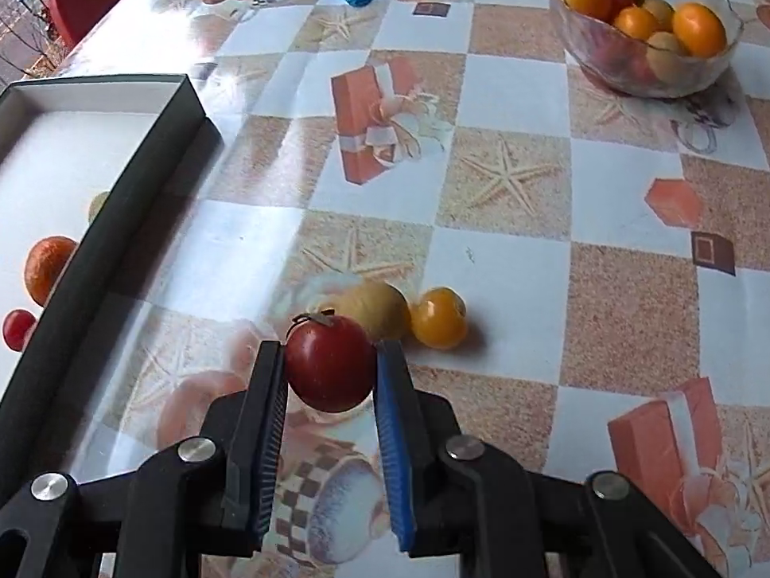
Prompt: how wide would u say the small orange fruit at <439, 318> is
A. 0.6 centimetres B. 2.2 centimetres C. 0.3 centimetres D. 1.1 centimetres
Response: B

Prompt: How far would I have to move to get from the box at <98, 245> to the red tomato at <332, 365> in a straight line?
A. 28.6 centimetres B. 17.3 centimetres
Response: B

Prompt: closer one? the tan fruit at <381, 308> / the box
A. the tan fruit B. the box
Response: A

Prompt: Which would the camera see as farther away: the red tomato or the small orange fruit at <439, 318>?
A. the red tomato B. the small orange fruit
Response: B

